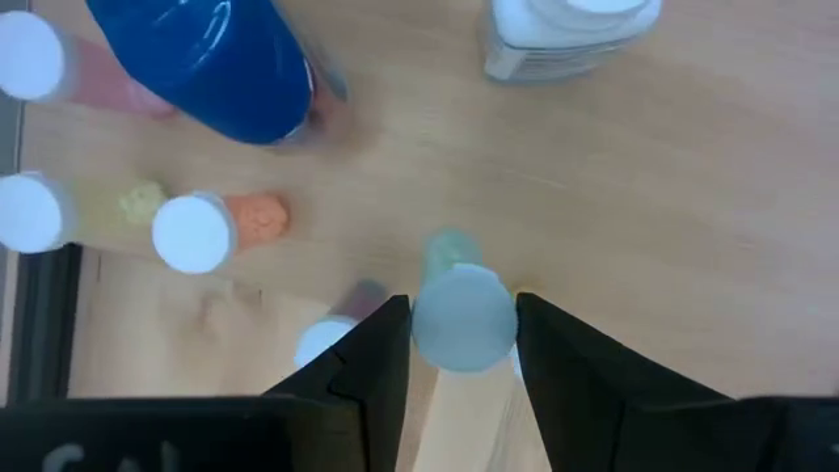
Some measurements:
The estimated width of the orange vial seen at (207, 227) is 2.2 centimeters.
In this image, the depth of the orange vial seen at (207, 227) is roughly 13.7 centimeters.
